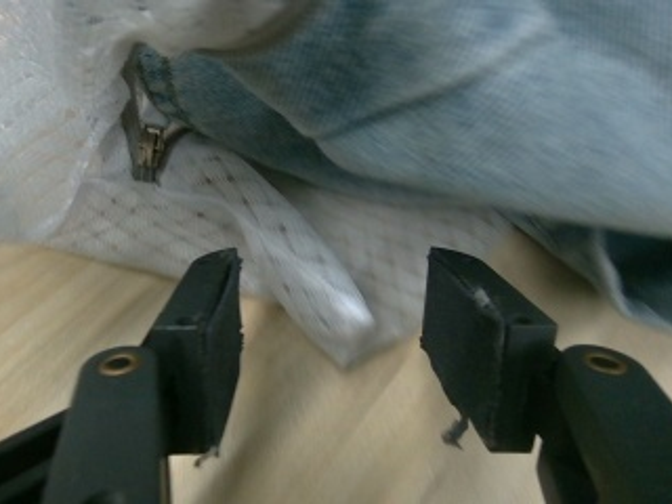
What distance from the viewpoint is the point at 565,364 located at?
70mm

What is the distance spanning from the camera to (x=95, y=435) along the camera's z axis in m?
0.05

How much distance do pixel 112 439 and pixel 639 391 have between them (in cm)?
6.8

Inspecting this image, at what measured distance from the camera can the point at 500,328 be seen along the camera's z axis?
0.243ft

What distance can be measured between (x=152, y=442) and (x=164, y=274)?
7.1 centimetres

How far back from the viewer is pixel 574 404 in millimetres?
65

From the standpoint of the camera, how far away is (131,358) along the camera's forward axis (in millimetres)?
65

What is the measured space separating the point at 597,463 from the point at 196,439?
55 mm

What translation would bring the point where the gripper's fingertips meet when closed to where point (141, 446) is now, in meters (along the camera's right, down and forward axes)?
(-0.023, 0.016, -0.063)

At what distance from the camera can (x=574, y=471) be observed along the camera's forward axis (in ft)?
0.22

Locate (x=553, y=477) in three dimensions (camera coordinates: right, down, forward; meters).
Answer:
(0.032, 0.033, 0.070)

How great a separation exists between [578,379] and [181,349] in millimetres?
58

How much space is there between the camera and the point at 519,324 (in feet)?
0.24

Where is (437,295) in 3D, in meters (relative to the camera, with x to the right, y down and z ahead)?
(0.021, 0.009, 0.096)

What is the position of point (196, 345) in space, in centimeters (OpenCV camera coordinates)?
(-2.1, 1.4, 6.8)

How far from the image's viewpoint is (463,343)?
86 mm

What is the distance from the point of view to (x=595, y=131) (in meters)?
0.11

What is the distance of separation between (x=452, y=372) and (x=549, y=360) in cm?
2.0

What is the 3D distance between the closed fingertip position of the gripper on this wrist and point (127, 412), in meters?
0.07
